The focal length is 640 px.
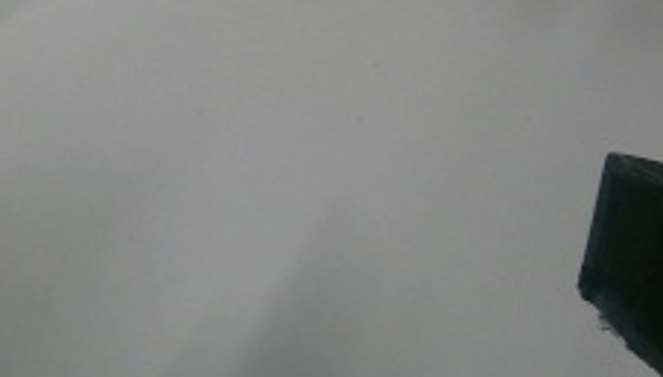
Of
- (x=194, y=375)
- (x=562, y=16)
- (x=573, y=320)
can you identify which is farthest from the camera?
(x=562, y=16)

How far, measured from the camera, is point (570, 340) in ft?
0.64

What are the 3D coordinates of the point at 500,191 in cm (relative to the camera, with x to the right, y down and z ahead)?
(5.5, 0.0, 22.3)

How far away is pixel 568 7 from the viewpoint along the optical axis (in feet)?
0.99

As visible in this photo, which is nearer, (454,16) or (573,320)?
(573,320)

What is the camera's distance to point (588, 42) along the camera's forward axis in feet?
0.95

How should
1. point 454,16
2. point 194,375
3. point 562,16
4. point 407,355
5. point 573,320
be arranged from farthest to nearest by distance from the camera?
1. point 562,16
2. point 454,16
3. point 573,320
4. point 407,355
5. point 194,375

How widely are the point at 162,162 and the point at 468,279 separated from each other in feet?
0.32

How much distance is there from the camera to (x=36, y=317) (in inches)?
6.04

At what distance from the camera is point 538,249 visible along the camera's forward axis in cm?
21.2

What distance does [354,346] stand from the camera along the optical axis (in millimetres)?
175

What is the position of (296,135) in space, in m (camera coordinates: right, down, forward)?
(-0.012, -0.018, 0.213)

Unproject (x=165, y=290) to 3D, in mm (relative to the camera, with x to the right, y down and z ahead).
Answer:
(-45, 27, 168)

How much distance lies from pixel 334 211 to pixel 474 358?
5.5 cm

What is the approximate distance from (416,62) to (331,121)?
5.2cm

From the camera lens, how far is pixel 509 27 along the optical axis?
281 millimetres

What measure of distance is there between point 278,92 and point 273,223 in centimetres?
5.5

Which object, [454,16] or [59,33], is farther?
[454,16]

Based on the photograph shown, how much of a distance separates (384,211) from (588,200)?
0.244ft

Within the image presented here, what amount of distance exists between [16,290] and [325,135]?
109mm

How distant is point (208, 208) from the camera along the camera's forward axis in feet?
0.61

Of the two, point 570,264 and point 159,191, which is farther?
point 570,264

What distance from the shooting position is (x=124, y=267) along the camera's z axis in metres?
0.17
